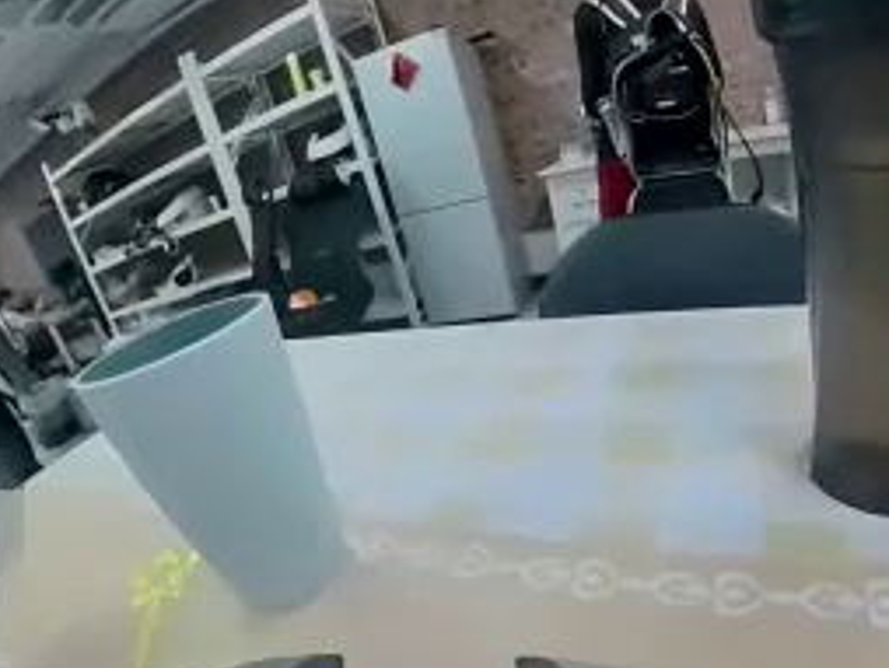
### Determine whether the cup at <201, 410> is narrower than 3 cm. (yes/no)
no

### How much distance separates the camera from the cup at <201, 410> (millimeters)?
166 mm

